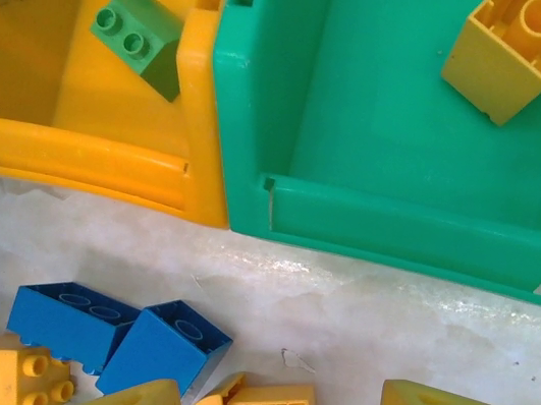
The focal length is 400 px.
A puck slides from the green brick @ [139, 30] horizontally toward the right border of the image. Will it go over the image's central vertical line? yes
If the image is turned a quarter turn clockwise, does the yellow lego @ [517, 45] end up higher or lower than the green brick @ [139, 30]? lower
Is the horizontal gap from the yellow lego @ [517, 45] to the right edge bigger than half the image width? no
